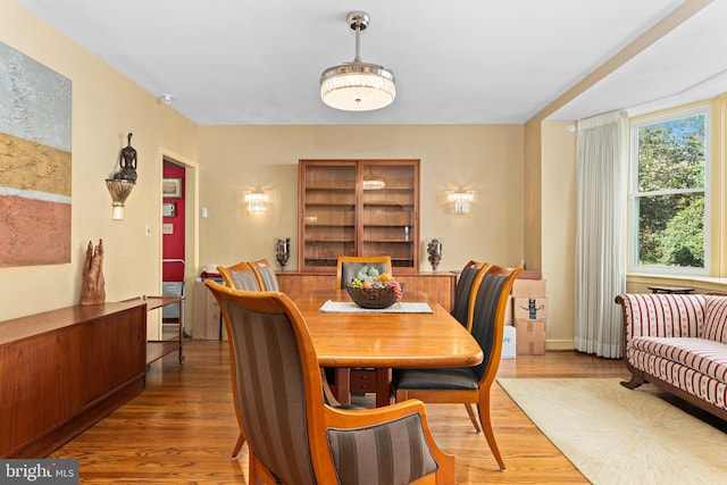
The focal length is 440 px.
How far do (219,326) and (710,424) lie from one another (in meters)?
4.49

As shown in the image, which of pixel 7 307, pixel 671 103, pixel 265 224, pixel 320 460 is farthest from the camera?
pixel 265 224

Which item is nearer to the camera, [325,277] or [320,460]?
[320,460]

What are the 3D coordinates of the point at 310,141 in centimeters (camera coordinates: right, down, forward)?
(-64, -123, 535)

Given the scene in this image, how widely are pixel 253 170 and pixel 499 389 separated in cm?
366

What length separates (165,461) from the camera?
229 centimetres

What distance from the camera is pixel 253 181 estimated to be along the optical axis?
5371mm

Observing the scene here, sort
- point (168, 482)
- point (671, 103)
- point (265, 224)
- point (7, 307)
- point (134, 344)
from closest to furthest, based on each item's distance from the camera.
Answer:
point (168, 482) → point (7, 307) → point (134, 344) → point (671, 103) → point (265, 224)

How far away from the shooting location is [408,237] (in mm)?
5047

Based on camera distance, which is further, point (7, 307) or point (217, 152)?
point (217, 152)

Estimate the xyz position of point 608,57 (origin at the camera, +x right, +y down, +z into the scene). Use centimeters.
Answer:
(187, -142, 338)

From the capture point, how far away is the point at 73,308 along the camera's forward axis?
3020 millimetres

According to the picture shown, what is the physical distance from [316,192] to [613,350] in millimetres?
3529

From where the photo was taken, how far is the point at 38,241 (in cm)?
273

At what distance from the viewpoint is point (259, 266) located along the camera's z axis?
320cm

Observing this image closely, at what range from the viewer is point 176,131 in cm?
482

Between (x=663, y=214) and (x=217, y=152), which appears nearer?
(x=663, y=214)

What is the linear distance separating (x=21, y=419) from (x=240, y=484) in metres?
1.10

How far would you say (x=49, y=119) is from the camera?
2.83m

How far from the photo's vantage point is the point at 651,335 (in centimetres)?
345

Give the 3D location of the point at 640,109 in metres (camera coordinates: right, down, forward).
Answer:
(2.70, -1.30, 4.31)

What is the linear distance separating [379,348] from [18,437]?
1863 millimetres

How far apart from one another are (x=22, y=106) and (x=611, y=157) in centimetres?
485
